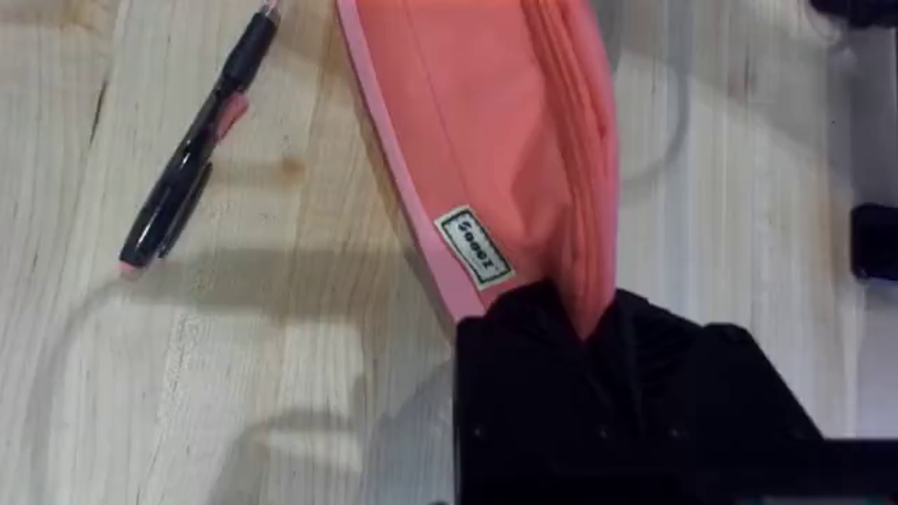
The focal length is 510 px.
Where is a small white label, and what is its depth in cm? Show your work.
Position in the image: (463, 230)
Opposite edges: (450, 212), (498, 283)
Size in pixels = √((498 - 450)² + (283 - 212)²) = 86 px
True size ≈ 3.4 cm
Distance = focal length × true size / size in pixels = 510 × 3.4 / 86 = 20.2 cm
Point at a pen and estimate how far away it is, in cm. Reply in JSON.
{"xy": [163, 216], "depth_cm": 21.9}
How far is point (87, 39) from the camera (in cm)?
22.9
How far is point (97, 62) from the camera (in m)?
0.228
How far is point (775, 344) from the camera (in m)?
0.286
